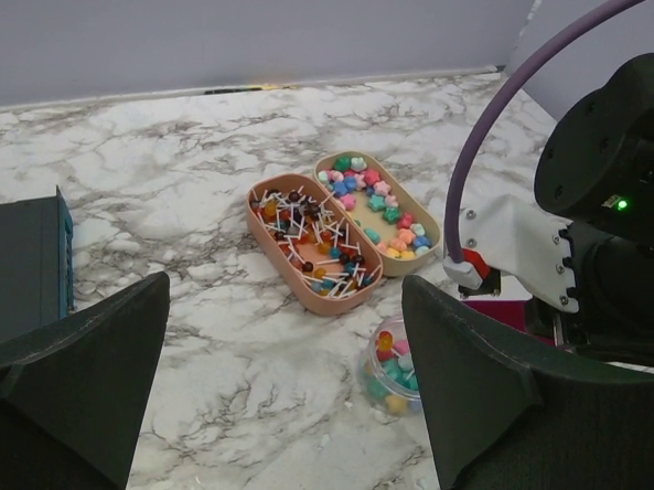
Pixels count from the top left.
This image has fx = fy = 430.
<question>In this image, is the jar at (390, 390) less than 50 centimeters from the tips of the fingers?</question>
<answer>Yes.</answer>
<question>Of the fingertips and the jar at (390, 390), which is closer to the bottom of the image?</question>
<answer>The jar at (390, 390).</answer>
